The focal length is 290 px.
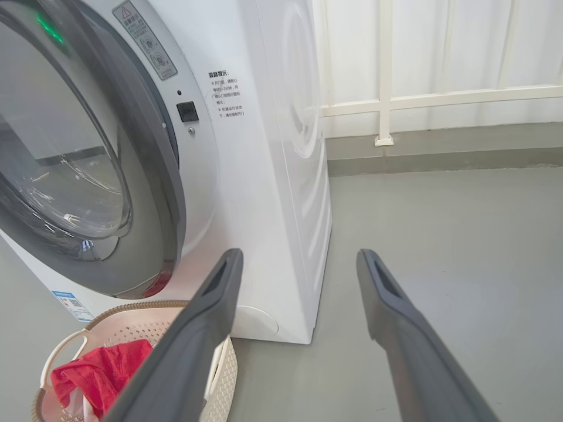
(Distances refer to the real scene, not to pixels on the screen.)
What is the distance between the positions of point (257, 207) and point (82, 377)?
1.136ft

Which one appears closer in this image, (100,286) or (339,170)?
(100,286)

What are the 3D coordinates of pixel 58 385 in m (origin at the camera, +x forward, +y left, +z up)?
(0.398, 0.314, -0.246)

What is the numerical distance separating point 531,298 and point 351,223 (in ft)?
1.43

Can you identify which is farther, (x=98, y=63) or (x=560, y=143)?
(x=560, y=143)

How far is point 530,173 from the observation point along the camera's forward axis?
2.988 ft

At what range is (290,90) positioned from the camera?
38.8 centimetres

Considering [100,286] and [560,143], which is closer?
[100,286]

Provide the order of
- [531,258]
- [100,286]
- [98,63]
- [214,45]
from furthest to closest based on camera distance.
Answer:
[531,258], [100,286], [214,45], [98,63]

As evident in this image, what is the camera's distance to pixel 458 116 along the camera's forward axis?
3.385ft

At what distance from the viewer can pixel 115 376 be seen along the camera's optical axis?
0.41 m

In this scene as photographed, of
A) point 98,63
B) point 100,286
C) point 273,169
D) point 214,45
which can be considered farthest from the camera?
point 100,286

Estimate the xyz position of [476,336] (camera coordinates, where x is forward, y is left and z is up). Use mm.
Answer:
(486, -341, -220)

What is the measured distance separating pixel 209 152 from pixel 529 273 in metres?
0.68

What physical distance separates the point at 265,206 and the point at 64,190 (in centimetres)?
32.7

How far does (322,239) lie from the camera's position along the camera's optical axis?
627 mm

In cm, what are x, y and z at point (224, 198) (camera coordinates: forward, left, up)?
(36.7, 7.2, 1.5)

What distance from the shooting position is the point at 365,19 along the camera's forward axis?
0.88 meters

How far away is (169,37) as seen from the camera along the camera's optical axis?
288mm

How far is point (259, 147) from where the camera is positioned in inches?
12.45

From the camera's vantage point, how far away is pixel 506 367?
0.43 metres

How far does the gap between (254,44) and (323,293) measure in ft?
1.66

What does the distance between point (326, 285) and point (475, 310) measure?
293 mm
